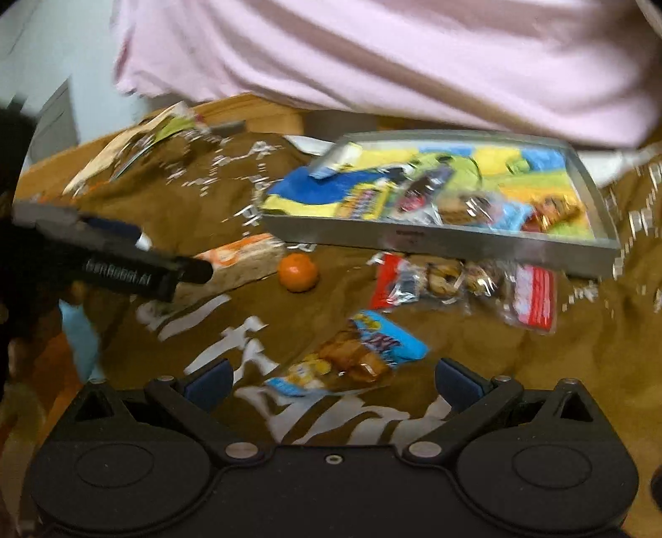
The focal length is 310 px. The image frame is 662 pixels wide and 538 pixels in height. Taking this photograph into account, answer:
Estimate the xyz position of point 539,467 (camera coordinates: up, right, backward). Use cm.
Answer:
(-3.8, 4.0, -4.1)

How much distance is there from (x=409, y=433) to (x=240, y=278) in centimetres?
20.2

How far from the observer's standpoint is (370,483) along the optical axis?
0.046 meters

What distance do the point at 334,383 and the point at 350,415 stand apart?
0.030m

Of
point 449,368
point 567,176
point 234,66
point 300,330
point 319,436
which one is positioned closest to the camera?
point 449,368

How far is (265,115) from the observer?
21.38 inches

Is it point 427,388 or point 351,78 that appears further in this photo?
point 351,78

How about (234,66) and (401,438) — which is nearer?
(401,438)

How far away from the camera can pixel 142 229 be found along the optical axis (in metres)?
0.308

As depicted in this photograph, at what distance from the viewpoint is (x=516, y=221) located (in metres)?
0.253

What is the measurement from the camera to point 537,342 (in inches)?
6.66

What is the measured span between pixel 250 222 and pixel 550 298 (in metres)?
0.329

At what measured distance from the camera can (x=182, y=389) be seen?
0.086 metres

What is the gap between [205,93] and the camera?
0.597 meters

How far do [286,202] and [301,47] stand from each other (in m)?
0.311

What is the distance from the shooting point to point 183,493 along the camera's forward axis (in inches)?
1.50

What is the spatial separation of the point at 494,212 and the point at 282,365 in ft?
0.744

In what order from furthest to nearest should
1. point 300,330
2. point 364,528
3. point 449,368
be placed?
1. point 300,330
2. point 449,368
3. point 364,528

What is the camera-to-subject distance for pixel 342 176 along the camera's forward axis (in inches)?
17.12

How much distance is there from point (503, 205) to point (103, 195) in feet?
1.652

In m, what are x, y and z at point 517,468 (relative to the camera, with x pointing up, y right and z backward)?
(-0.037, 0.035, -0.042)

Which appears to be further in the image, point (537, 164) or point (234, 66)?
point (234, 66)

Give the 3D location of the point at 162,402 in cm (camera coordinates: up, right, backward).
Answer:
(-3.5, -4.5, -6.9)
